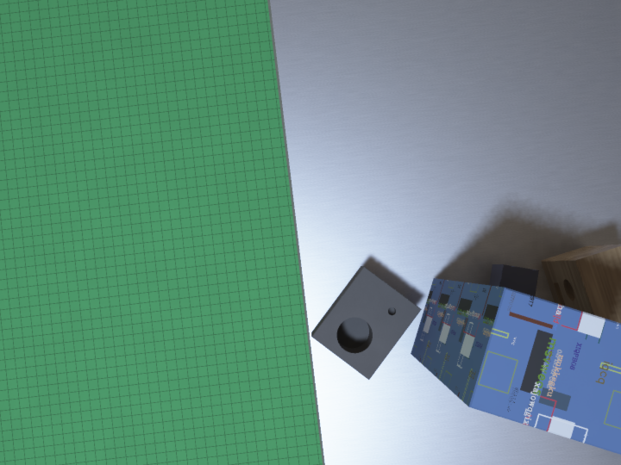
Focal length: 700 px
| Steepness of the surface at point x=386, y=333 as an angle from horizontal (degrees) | 0° |
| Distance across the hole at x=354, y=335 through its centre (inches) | 1.0 inches |
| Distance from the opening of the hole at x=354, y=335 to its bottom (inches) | 1.2 inches |
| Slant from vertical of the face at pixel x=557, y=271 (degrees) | 0° |
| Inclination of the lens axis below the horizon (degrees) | 88° |
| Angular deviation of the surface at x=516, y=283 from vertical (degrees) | 90° |
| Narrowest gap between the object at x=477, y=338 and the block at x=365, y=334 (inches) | 0.3 inches |
